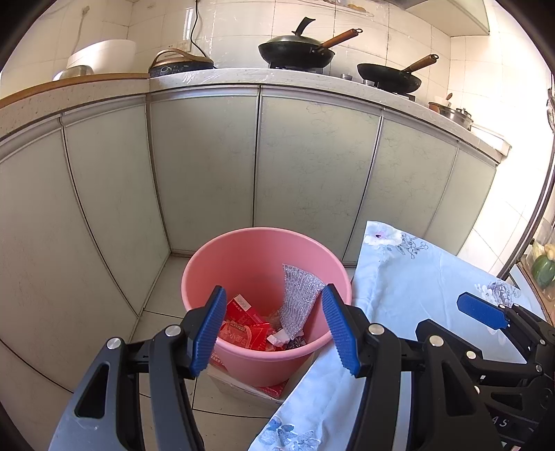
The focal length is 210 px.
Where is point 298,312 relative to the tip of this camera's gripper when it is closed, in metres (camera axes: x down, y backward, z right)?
(0.102, -0.234, 0.041)

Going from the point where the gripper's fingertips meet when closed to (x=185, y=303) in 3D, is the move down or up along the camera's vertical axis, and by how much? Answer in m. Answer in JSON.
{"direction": "down", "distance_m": 0.043}

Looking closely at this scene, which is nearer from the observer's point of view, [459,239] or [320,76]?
[320,76]

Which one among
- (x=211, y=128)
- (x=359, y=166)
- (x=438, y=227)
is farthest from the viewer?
(x=438, y=227)

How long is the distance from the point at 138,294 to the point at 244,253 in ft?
1.72

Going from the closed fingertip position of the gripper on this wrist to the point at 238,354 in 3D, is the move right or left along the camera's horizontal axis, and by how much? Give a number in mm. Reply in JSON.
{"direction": "left", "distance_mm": 37}

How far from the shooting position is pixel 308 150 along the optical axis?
64.0 centimetres

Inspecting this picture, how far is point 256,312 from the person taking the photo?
383 millimetres

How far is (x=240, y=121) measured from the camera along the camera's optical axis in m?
0.58

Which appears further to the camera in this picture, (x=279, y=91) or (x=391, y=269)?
(x=279, y=91)

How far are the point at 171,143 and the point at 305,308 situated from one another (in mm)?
650

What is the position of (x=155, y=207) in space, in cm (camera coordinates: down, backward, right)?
(-10.8, -72.2, -46.3)

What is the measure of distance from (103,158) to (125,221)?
0.21m

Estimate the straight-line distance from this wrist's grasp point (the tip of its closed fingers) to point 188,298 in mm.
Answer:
147

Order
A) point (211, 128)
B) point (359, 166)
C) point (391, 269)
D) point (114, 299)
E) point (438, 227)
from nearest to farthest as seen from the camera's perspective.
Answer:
point (391, 269) → point (114, 299) → point (211, 128) → point (359, 166) → point (438, 227)

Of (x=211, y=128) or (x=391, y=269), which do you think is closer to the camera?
(x=391, y=269)

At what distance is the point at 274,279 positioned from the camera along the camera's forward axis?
15.81 inches

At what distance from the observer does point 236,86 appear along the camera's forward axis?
1.683ft

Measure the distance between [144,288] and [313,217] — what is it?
0.69m

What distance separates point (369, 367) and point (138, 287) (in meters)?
0.77

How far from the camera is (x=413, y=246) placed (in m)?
0.35

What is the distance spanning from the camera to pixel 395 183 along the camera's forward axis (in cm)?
69.8

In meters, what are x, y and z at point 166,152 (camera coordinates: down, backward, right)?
(-0.288, -0.629, -0.378)

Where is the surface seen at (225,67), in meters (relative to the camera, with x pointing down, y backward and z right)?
(-0.931, -0.890, -0.279)

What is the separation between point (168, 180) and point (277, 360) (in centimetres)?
72.0

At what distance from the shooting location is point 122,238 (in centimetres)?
52.1

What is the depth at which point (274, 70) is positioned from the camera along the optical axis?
0.48 metres
